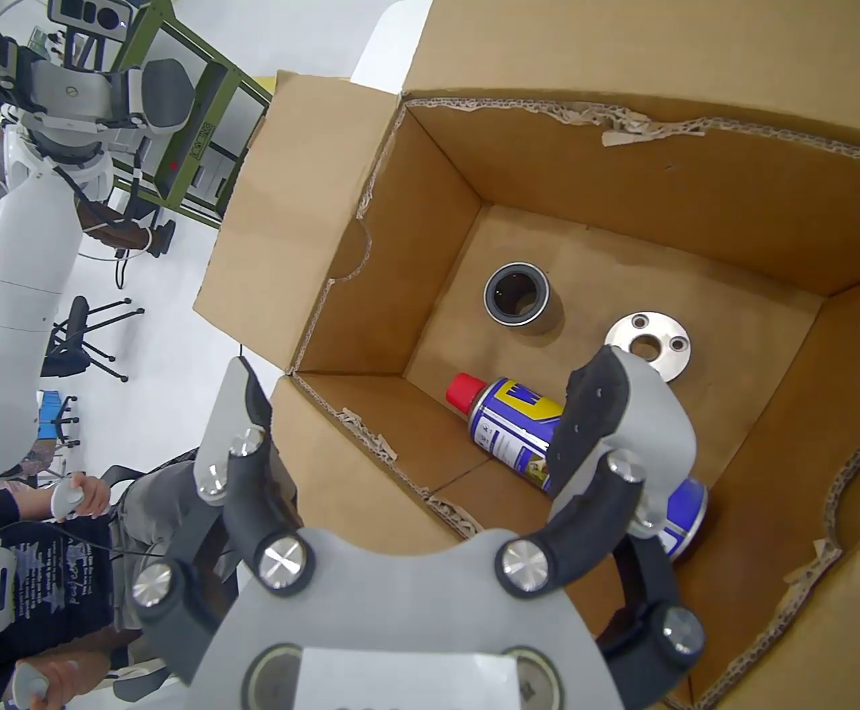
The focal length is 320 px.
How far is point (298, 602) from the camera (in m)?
0.053
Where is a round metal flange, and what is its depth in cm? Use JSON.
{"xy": [661, 331], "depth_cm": 23.3}
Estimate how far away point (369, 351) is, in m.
0.318
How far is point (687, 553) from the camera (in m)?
0.195
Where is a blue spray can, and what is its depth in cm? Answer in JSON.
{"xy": [512, 422], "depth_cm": 24.8}
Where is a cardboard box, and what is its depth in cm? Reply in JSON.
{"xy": [670, 159], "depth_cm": 15.2}
